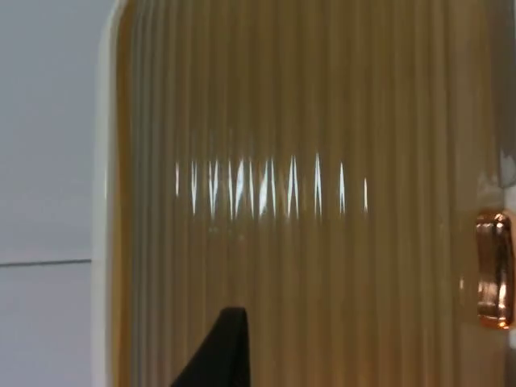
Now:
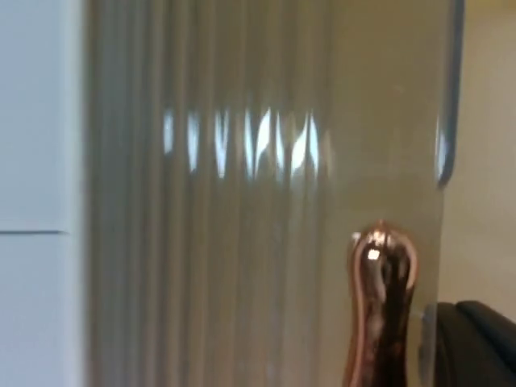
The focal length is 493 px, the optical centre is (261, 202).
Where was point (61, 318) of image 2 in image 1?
[79, 339]
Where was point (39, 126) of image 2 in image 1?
[56, 170]
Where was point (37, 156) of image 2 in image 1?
[55, 195]
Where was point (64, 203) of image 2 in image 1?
[78, 235]
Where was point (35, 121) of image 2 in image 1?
[52, 166]
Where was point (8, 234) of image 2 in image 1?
[31, 264]
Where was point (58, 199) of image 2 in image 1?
[74, 232]
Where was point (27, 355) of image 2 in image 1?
[49, 373]
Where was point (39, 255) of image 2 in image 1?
[59, 283]
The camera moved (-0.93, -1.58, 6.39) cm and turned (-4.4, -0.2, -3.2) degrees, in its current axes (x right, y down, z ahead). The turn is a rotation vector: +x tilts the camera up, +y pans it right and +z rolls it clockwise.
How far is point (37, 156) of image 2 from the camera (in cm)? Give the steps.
Same point in image 1: (55, 195)
Lens distortion: small
Corrected for the turn = (55, 195) rotated by (4.4, 0.2, 3.2) degrees = (58, 146)
Shift in x = 58 − 37 = 21 px
Pixels from centre = 58 − 261 = -203 px
Depth = (focal length × move right − pixels from centre × move ahead) / shift = (493 × (-0.93) − (-203) × 6.39) / 21 = (-458.49 − (-1297.17)) / 21 = 838.68 / 21 = 39.9 cm
